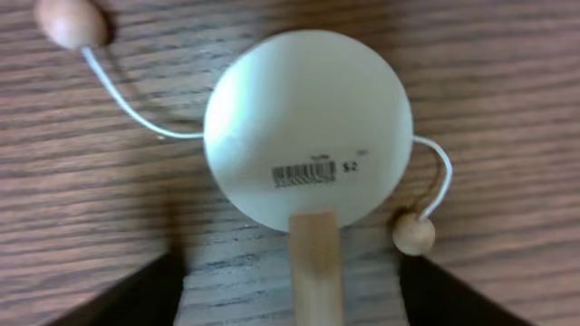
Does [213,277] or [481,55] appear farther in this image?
[213,277]

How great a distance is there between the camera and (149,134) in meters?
0.080

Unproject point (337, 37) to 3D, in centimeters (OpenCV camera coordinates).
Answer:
(1.1, -2.8, 6.6)

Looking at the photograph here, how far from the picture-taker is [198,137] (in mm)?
80

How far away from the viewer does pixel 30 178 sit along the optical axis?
0.085 meters

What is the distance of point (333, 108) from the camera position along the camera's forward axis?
0.070m

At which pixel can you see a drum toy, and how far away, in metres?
(308, 127), 0.071 metres

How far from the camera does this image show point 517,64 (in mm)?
74

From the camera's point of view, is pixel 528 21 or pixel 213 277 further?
pixel 213 277

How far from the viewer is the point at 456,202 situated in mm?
89

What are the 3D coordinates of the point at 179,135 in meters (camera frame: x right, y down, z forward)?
(-0.029, -0.007, 0.079)

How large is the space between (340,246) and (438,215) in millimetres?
32

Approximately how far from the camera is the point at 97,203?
88 millimetres

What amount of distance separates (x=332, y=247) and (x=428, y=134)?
0.133 ft

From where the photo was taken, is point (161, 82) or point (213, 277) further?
point (213, 277)

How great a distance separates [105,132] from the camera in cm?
8.0

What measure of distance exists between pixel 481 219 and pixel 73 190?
0.409ft

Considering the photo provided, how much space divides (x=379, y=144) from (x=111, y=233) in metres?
0.085
